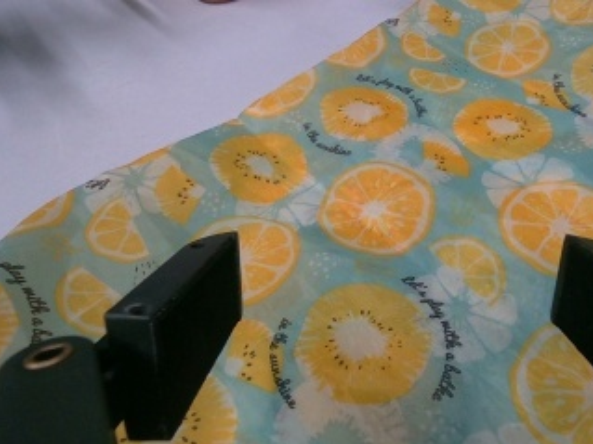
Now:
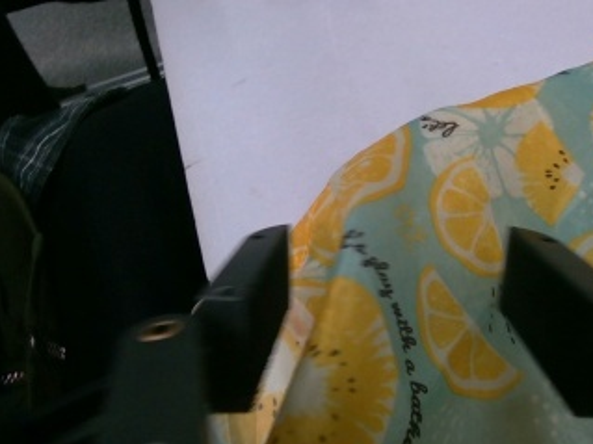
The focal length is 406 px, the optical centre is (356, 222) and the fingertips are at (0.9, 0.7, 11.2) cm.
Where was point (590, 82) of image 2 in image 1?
[212, 136]
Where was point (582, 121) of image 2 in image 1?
[203, 160]
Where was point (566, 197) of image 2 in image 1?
[193, 206]
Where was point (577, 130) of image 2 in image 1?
[199, 166]
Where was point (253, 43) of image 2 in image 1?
out of view
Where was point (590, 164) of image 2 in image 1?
[209, 183]
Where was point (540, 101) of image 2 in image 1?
[171, 154]
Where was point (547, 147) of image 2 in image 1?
[177, 180]
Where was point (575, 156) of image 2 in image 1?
[198, 181]
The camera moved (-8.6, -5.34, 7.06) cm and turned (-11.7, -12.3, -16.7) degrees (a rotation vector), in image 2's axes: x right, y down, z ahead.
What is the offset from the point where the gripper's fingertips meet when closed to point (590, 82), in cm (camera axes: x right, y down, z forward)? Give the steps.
In image 1: (212, 136)
Lens distortion: small
With the camera's turn undone = (212, 136) rotated by (11.7, 12.3, 16.7) degrees = (340, 24)
Disparity in x = 340 − 590 = -250 px
Pixels from centre = 340 − 356 = -16 px
Depth = (focal length × move right − pixels from centre × move ahead) ÷ disparity = (406 × (-8.6) − (-16) × 7.06) ÷ (-250) = (-3491.6 − (-112.96)) ÷ (-250) = -3378.64 ÷ (-250) = 13.5 cm
Right of the camera = (x − centre x) × depth ÷ focal length = (590 − 356) × 13.5 ÷ 406 = 7.8 cm
Down from the camera = (y − centre y) × depth ÷ focal length = (82 − 222) × 13.5 ÷ 406 = -4.7 cm
From the fingertips = (right, down, depth) − fingertips = (7.8, -4.7, 13.5) − (0.9, 0.7, 11.2) = (6.9, -5.4, 2.3) cm
Would closing now pinch that exact spot? no
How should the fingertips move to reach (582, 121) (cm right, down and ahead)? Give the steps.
In image 1: (203, 160)
Lens distortion: small
With the camera's turn undone = (203, 160) rotated by (11.7, 12.3, 16.7) degrees = (325, 47)
Disparity in x = 325 − 582 = -257 px
Pixels from centre = 325 − 356 = -31 px
Depth = (focal length × move right − pixels from centre × move ahead) ÷ disparity = (406 × (-8.6) − (-31) × 7.06) ÷ (-257) = (-3491.6 − (-218.86)) ÷ (-257) = -3272.74 ÷ (-257) = 12.7 cm
Right of the camera = (x − centre x) × depth ÷ focal length = (582 − 356) × 12.7 ÷ 406 = 7.1 cm
Down from the camera = (y − centre y) × depth ÷ focal length = (121 − 222) × 12.7 ÷ 406 = -3.2 cm
From the fingertips = (right, down, depth) − fingertips = (7.1, -3.2, 12.7) − (0.9, 0.7, 11.2) = (6.2, -3.9, 1.5) cm
Would closing now pinch that exact spot? no
